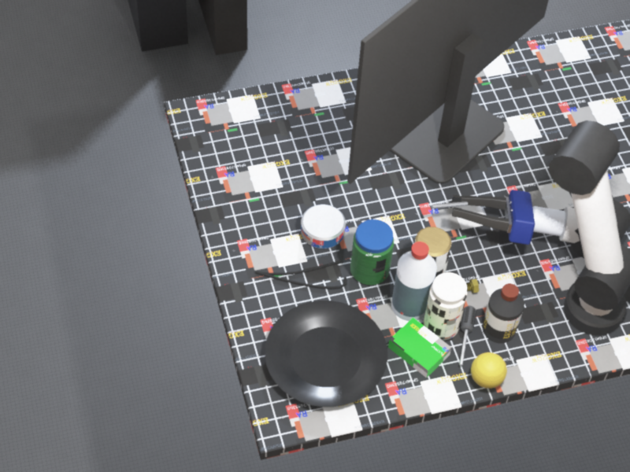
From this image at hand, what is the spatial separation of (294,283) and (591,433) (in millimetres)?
1077

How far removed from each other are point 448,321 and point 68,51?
1.90 meters

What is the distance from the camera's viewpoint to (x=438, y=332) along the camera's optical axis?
2365 mm

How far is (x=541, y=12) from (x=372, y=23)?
1.29m

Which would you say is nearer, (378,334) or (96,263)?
(378,334)

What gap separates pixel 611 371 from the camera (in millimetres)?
2369

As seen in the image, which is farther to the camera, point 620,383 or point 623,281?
point 620,383

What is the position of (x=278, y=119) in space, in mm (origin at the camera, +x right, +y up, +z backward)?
(-75, 240, -2684)

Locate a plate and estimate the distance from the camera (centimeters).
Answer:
(326, 353), 236.1 centimeters

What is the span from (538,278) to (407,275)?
31.2 cm

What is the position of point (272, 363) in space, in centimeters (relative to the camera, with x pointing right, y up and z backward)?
(-7.5, -22.8, -233.0)

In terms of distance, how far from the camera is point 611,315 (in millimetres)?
2396

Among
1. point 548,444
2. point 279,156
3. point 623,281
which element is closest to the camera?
point 623,281

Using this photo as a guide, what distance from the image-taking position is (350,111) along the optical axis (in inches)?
106.47

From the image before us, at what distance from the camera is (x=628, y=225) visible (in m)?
2.45

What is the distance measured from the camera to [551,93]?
2756 millimetres

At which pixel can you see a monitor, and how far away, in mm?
(429, 76), 2427 mm

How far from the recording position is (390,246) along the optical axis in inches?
93.88

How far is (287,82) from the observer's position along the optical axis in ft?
9.00
